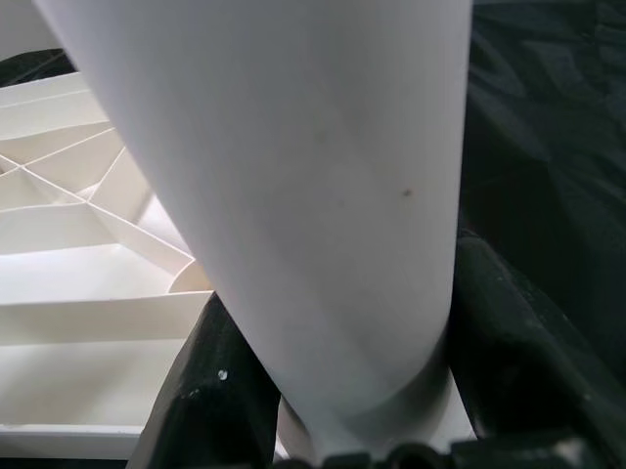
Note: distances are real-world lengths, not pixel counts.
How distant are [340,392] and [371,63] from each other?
4.8cm

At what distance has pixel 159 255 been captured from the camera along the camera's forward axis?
0.263 meters

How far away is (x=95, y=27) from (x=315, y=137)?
29mm

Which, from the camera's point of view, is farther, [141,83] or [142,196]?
[142,196]

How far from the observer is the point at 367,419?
0.213ft

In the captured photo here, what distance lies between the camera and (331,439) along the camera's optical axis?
69 mm

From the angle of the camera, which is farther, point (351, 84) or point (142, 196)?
point (142, 196)

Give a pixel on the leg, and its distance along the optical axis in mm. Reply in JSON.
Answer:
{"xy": [293, 196], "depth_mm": 58}

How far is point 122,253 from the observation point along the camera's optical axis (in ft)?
0.931

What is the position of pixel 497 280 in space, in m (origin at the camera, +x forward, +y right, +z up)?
(0.061, 0.029, -0.008)

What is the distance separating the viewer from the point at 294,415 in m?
0.070

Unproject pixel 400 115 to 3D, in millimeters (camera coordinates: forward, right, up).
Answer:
(55, 12, 16)

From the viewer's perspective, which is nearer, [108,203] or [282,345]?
[282,345]

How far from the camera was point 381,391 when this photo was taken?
0.061 m

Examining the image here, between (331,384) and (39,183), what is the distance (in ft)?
1.093

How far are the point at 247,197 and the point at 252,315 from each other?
17mm

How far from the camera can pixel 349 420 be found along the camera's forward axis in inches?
2.56

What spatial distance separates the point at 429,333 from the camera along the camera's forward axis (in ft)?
0.195
